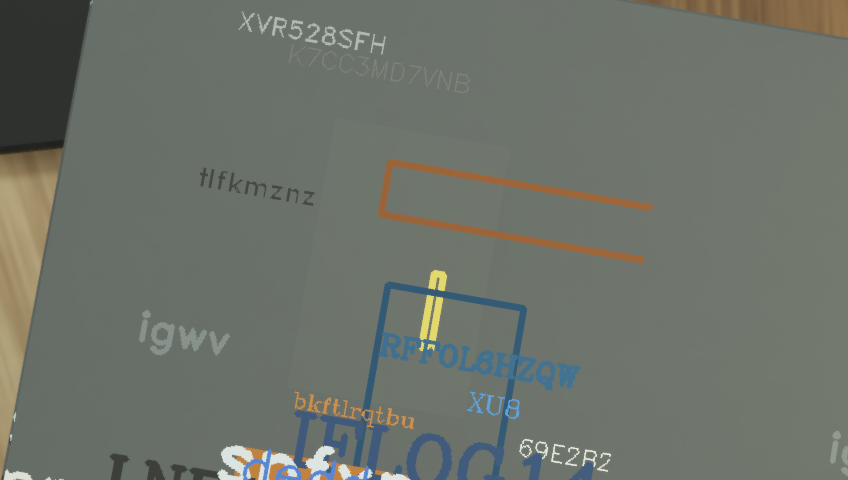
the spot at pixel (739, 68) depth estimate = 27.2 cm.
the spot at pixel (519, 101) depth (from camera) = 27.2 cm.
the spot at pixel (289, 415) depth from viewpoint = 27.0 cm.
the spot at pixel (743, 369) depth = 27.0 cm.
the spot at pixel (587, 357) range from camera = 27.0 cm.
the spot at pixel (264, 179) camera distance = 27.2 cm.
